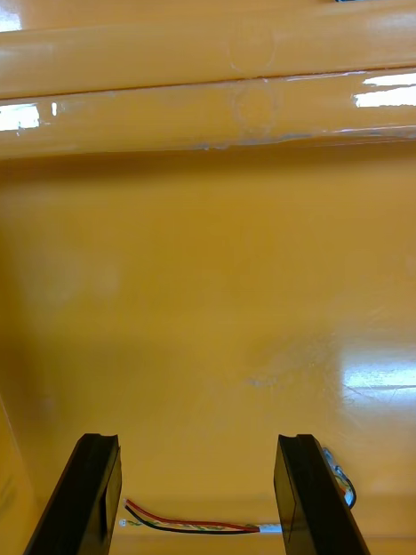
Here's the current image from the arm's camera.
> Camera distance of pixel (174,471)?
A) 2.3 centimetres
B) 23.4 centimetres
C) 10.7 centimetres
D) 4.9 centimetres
B
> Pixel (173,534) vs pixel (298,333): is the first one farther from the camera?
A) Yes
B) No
A
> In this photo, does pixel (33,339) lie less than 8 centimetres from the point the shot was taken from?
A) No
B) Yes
A
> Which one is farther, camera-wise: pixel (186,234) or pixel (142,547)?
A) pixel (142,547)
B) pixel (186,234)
A
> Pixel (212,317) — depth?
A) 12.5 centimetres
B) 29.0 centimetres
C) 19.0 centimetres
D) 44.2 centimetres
C
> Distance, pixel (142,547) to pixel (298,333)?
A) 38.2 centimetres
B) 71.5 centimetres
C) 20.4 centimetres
C
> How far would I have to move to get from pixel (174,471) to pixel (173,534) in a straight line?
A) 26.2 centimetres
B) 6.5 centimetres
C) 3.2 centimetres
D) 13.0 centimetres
B
